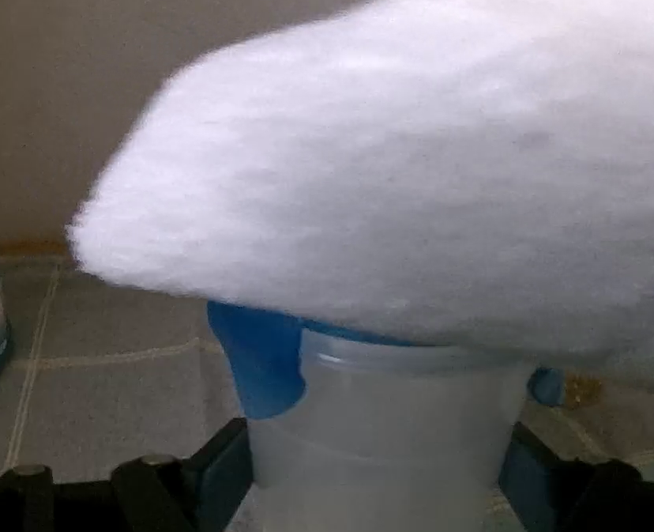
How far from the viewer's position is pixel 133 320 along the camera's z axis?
39.7 centimetres

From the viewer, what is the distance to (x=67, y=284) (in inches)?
16.96

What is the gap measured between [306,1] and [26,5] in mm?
237

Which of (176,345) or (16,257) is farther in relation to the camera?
(16,257)

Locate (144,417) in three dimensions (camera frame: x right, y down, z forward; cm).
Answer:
(-10.4, 8.4, 31.4)

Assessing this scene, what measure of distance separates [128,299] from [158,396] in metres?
0.113

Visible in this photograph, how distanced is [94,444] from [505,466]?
0.244 metres

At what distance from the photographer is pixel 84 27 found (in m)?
0.429

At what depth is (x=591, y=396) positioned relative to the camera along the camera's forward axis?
36.0 cm

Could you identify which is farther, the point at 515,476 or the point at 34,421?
the point at 34,421

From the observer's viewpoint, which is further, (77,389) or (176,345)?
(176,345)

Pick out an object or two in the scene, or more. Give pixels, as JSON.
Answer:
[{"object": "blue lid", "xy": [264, 363]}]

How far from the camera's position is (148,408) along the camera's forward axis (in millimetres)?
321

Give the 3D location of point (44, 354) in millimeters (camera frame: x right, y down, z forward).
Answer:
(-185, 56, 352)

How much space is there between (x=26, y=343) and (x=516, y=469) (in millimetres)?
347

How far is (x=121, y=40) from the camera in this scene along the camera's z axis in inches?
17.45

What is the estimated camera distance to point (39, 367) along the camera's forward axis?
342 millimetres

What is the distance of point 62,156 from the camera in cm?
47.0
